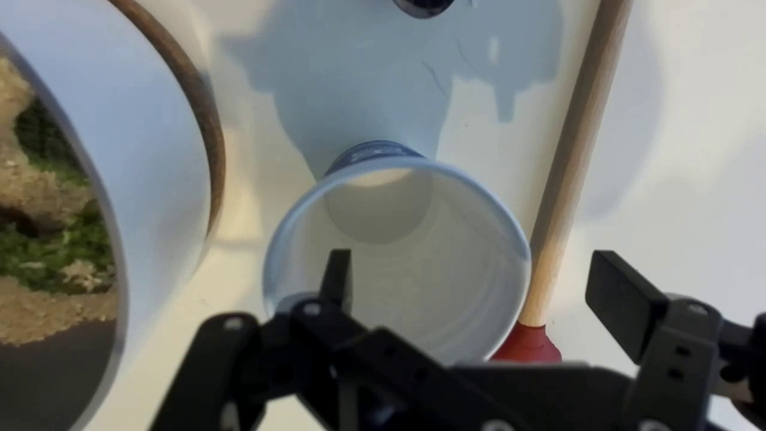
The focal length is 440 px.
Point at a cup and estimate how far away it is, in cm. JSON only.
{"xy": [395, 207], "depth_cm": 25.5}
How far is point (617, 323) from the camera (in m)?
0.139
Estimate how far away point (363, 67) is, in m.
0.228
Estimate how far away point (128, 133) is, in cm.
13.6
